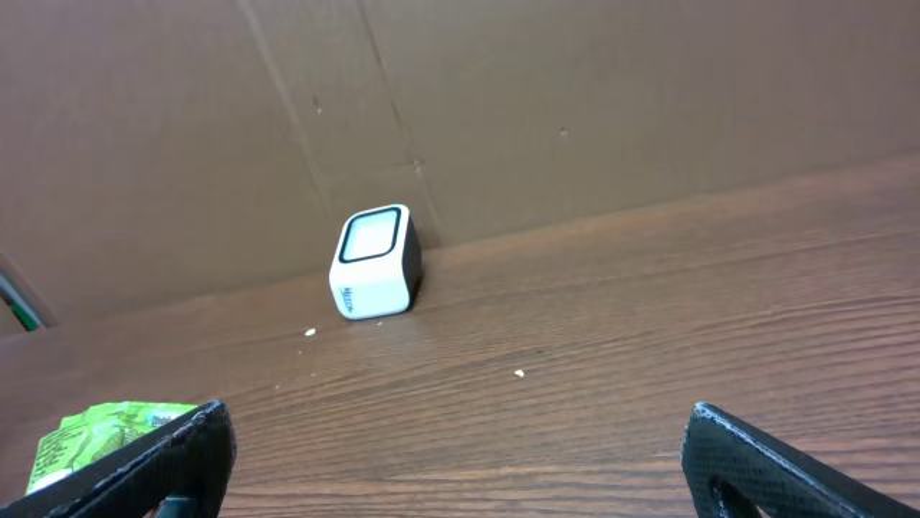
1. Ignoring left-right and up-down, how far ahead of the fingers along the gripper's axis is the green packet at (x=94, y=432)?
214 millimeters
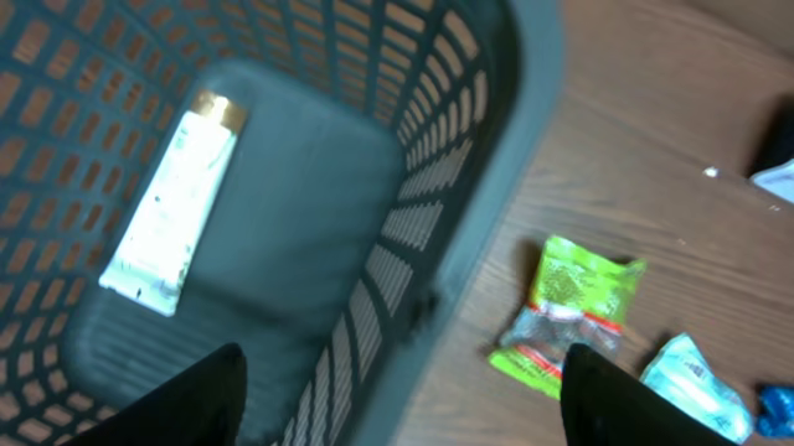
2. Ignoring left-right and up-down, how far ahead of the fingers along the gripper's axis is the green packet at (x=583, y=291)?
258 millimeters
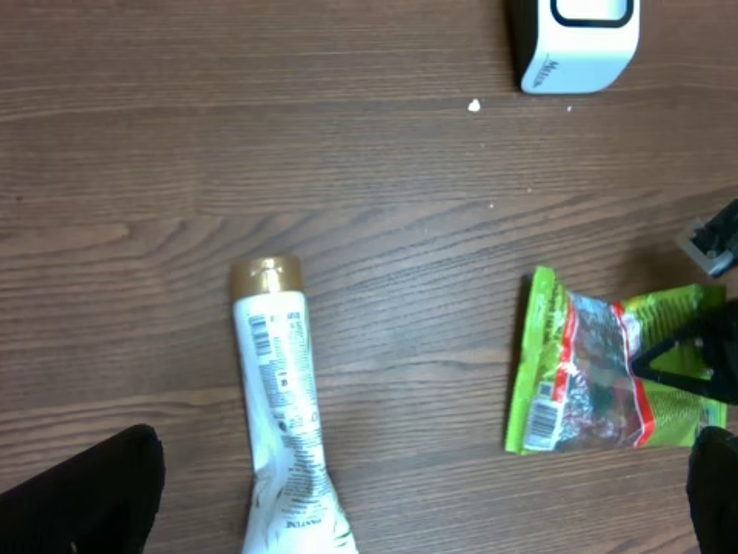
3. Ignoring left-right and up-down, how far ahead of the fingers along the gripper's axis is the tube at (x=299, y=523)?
136 millimeters
